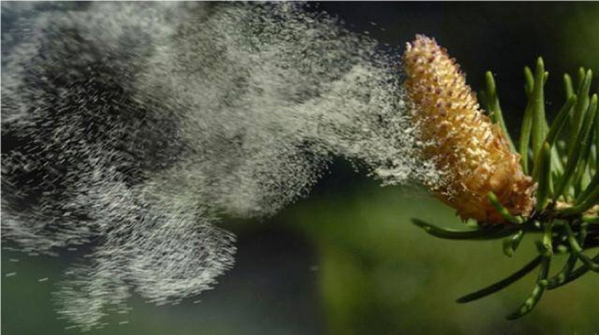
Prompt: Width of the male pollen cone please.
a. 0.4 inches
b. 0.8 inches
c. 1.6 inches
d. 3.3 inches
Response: a

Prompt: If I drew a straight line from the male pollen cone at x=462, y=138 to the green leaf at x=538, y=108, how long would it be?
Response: 0.5 inches

